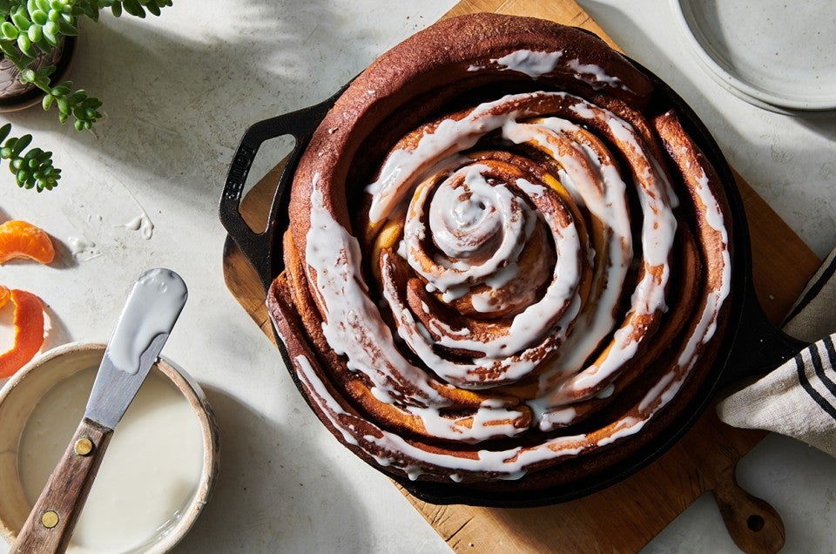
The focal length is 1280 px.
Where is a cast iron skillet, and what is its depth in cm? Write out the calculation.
Pixel: (729, 365)
Edges: (224, 204), (777, 365)
Apparent size = sqrt((777 - 224)^2 + (365 - 204)^2) = 576 px
Real size ≈ 34.8 cm
Depth = focal length * real size / apparent size = 1280 * 34.8 / 576 = 77.3 cm
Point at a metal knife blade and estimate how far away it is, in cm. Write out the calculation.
Pixel: (135, 343)
Edges: (97, 422), (170, 270)
Apparent size = sqrt((170 - 97)^2 + (422 - 270)^2) = 169 px
Real size ≈ 10.8 cm
Depth = focal length * real size / apparent size = 1280 * 10.8 / 169 = 81.8 cm
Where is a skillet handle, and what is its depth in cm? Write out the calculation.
Pixel: (280, 199)
Edges: (247, 260), (287, 113)
Apparent size = sqrt((287 - 247)^2 + (260 - 113)^2) = 152 px
Real size ≈ 9.4 cm
Depth = focal length * real size / apparent size = 1280 * 9.4 / 152 = 79.2 cm
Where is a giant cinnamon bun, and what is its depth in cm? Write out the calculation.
Pixel: (501, 258)
Edges: (431, 477), (570, 28)
Apparent size = sqrt((570 - 431)^2 + (477 - 28)^2) = 470 px
Real size ≈ 26.9 cm
Depth = focal length * real size / apparent size = 1280 * 26.9 / 470 = 73.3 cm
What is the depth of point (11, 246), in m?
0.904
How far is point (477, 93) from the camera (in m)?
0.759
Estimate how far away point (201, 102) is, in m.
0.910
